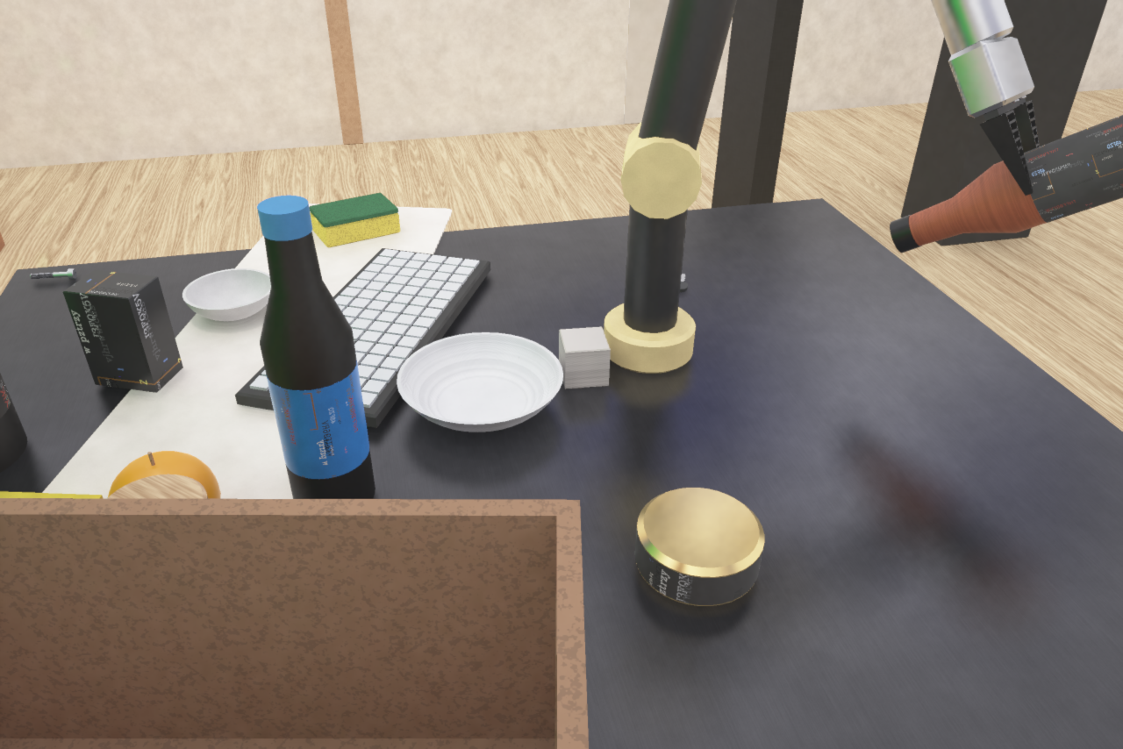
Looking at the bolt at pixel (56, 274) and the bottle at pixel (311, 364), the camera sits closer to the bottle.
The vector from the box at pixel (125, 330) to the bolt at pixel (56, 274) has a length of 0.29 m.
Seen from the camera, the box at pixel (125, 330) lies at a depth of 0.72 m.
